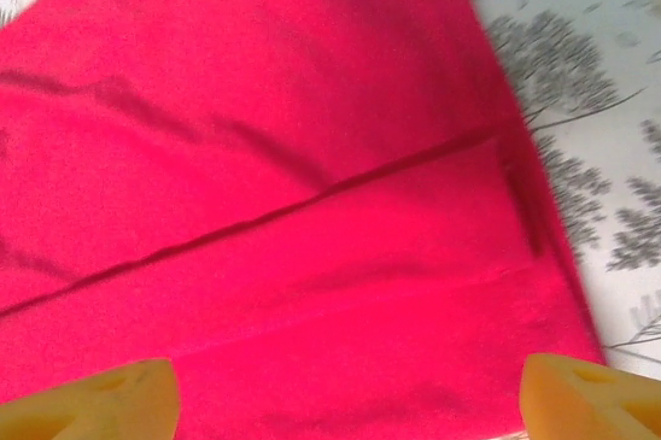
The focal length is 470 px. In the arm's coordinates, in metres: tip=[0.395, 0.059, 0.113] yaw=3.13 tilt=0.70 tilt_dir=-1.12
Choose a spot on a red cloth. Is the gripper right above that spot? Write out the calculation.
Red cloth: pixel (247, 163)
Where the gripper would land: (435, 330)
Offset right in the image ≈ -0.084 m
Offset up in the image ≈ 0.076 m
Image right, in the arm's axes = (cos(yaw), sin(yaw)) = (cos(3.13), sin(3.13)) = (-1.000, 0.012)
Image up, in the arm's axes = (-sin(yaw), cos(yaw)) = (-0.012, -1.000)
Move = offset right · image right + offset up · image up = -0.084 · (-1.000, 0.012) + 0.076 · (-0.012, -1.000) = (0.083, -0.077) m
New position = tip + move = (0.395, 0.059) + (0.083, -0.077) = (0.478, -0.018) m
Distance to move = √(0.083² + (-0.077)²) = 0.113 m
Lined up (within 0.02 m)? 0.113 ≥ 0.02, so no
